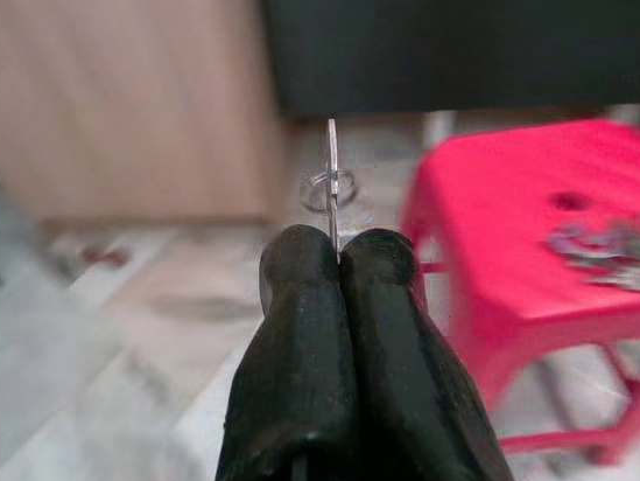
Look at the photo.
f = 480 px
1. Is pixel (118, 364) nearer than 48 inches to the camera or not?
Yep.
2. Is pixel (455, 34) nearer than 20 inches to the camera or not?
Nope.
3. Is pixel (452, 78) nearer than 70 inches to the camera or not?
Yep.
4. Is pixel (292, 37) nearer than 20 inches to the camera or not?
Nope.
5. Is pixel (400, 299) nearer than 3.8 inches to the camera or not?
Yep.
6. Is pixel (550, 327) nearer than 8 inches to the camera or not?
Nope.
